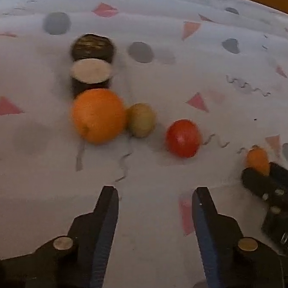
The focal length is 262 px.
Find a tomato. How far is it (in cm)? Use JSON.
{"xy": [183, 137], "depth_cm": 20.3}
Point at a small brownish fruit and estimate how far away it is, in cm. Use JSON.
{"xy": [140, 119], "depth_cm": 20.5}
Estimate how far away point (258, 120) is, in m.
0.277
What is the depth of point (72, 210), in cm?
15.9
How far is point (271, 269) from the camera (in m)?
0.063
